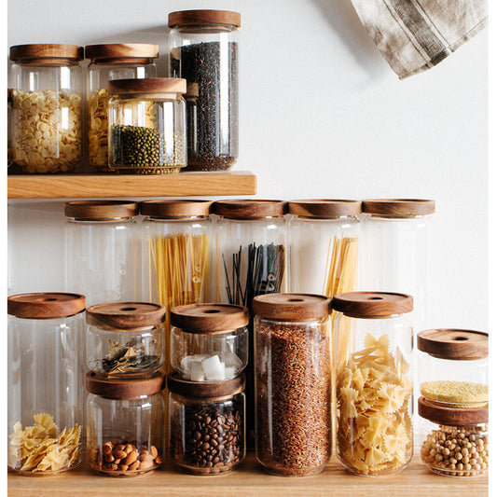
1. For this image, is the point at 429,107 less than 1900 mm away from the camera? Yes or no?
yes
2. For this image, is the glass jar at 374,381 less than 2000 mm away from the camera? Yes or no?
yes
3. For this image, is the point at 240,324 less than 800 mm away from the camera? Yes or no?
no
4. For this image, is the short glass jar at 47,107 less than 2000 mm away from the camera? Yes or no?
yes
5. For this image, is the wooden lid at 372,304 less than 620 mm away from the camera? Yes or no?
no
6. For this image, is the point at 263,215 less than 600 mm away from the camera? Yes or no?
no
